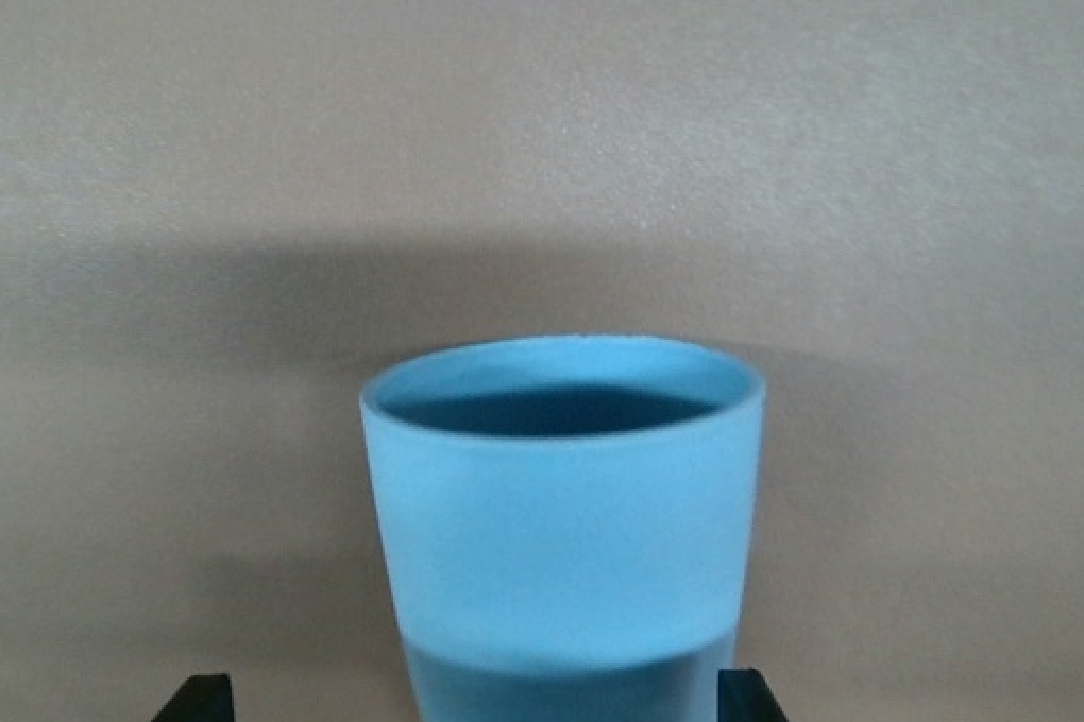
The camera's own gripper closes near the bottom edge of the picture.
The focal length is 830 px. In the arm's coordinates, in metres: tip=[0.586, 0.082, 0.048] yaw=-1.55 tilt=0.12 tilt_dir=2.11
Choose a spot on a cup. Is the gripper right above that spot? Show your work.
Cup: pixel (562, 478)
Spot straight below the gripper: (478, 691)
Offset right in the picture: about 0.018 m
Offset up in the picture: about 0.048 m
Picture right, in the arm's axes = (cos(yaw), sin(yaw)) = (cos(-1.55), sin(-1.55)) = (0.021, -1.000)
Picture up, in the arm's axes = (-sin(yaw), cos(yaw)) = (1.000, 0.021)
Move = offset right * picture right + offset up * picture up = 0.018 * (0.021, -1.000) + 0.048 * (1.000, 0.021) = (0.048, -0.017) m
New position = tip + move = (0.586, 0.082) + (0.048, -0.017) = (0.634, 0.065) m
Length of the move = sqrt(0.048^2 + (-0.017)^2) = 0.051 m
Lined up (within 0.02 m)? 0.051 >= 0.02, so no
